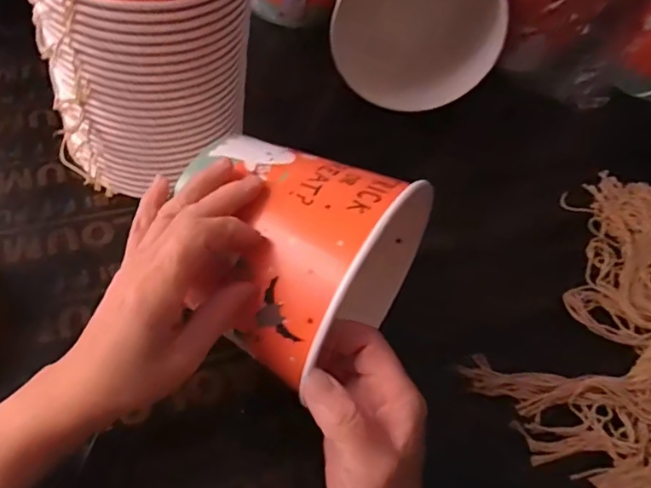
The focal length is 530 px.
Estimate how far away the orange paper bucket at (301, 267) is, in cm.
36.8
